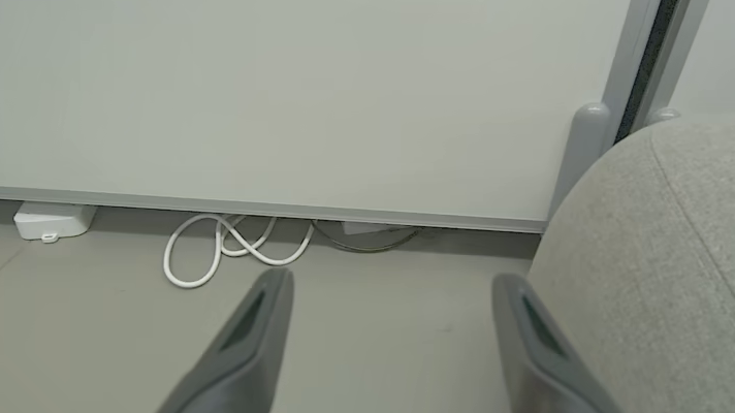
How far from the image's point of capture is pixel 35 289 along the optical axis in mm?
665

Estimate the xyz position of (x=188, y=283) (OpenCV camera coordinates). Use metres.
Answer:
(-0.236, 0.102, 0.671)

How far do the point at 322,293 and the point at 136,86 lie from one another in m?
0.330

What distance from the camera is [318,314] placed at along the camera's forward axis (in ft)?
2.064

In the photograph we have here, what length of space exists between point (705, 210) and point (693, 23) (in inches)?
15.35

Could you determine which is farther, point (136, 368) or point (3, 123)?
point (3, 123)

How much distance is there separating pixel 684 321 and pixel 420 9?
0.433m

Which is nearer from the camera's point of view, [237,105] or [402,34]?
[402,34]

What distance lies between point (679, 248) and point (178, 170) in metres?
0.604

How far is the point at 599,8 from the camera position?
0.512m

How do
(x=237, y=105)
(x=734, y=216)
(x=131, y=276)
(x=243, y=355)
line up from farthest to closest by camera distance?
(x=131, y=276) > (x=237, y=105) > (x=734, y=216) > (x=243, y=355)

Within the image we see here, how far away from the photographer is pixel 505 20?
529 mm

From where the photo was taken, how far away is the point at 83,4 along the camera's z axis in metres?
0.571

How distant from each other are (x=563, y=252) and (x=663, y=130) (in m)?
0.094

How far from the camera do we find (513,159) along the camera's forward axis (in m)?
0.615

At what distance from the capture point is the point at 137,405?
20.47 inches

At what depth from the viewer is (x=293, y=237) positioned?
2.465ft

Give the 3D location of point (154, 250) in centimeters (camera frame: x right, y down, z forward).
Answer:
(-30.5, 6.4, 73.4)

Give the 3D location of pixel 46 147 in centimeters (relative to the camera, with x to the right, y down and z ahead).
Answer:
(-41.4, -7.5, 67.9)

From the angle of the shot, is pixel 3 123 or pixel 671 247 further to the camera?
pixel 3 123

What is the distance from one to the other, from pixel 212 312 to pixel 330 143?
257 mm

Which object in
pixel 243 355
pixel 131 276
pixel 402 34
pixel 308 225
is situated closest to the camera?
pixel 243 355

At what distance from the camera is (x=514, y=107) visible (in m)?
0.579
